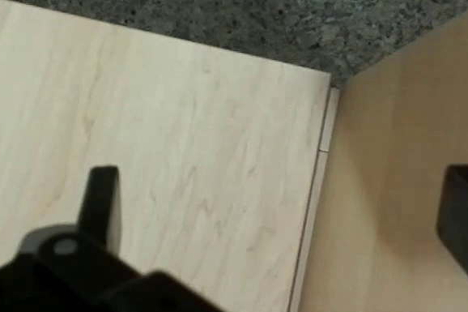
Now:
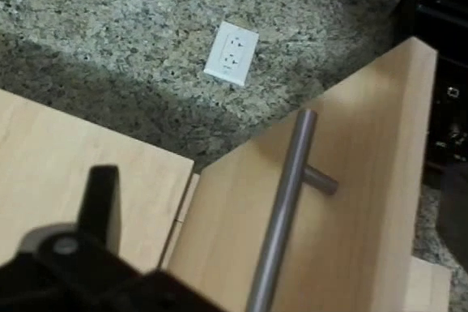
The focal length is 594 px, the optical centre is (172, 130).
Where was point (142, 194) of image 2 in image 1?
[273, 124]
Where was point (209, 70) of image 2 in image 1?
out of view
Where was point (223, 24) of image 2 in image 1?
out of view
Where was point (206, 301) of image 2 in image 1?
on the gripper
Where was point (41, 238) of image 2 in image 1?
on the gripper
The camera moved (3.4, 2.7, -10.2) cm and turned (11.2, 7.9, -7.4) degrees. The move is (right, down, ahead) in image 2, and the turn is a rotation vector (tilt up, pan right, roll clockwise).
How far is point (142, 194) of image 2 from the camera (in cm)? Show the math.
Same point in image 1: (273, 124)
Lens distortion: small
Without the rotation = (273, 124) rotated by (-11.2, -7.9, 7.4) degrees = (184, 248)
Parallax in y = 248 - 194 = 54 px
Pixels from centre = 248 - 130 = 118 px
Depth = (focal length * move down - pixels from centre * move ahead) / parallax = (594 * 2.7 - 118 * (-10.2)) / 54 = (1603.8 - (-1203.6)) / 54 = 2807.4 / 54 = 52.0 cm
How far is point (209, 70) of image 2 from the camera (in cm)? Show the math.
Same point in image 1: out of view, so can't triangulate
Depth by eye: about 98.6 cm
